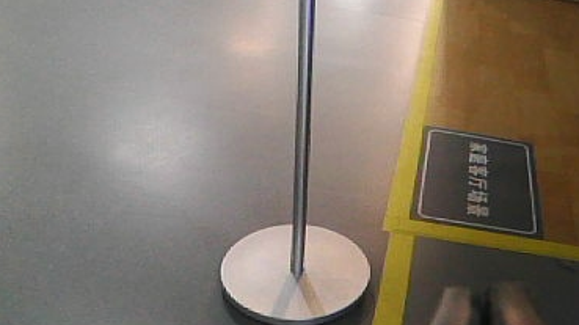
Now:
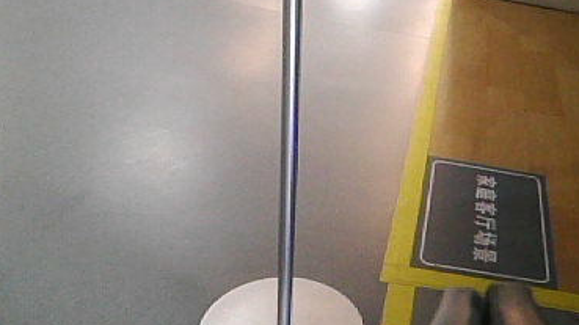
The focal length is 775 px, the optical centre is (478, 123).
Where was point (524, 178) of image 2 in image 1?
[513, 145]
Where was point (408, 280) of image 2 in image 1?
[408, 230]
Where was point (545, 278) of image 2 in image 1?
[532, 230]
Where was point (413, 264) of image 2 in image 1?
[412, 217]
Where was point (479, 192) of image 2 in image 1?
[472, 157]
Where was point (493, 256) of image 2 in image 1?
[485, 211]
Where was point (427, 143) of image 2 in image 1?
[423, 114]
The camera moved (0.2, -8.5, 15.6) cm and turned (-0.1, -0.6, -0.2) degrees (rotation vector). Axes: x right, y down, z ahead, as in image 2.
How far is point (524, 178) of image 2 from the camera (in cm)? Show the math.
Same point in image 1: (513, 145)
Lens distortion: small
With the camera's turn undone = (513, 145) rotated by (0.1, 0.6, 0.2) degrees = (521, 144)
Disparity in y = 144 - 178 = -34 px
Pixels from centre = 144 - 123 = 21 px
Depth = (focal length * move down - pixels from centre * move ahead) / disparity = (775 * (-8.5) - 21 * 15.6) / (-34) = (-6587.5 - 327.6) / (-34) = -6915.1 / (-34) = 203.4 cm
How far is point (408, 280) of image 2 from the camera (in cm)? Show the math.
Same point in image 1: (408, 230)
Lens distortion: small
With the camera's turn undone = (408, 230) rotated by (0.1, 0.6, 0.2) degrees = (416, 228)
Disparity in y = 228 - 280 = -52 px
Pixels from centre = 228 - 123 = 105 px
Depth = (focal length * move down - pixels from centre * move ahead) / disparity = (775 * (-8.5) - 105 * 15.6) / (-52) = (-6587.5 - 1638) / (-52) = -8225.5 / (-52) = 158.2 cm
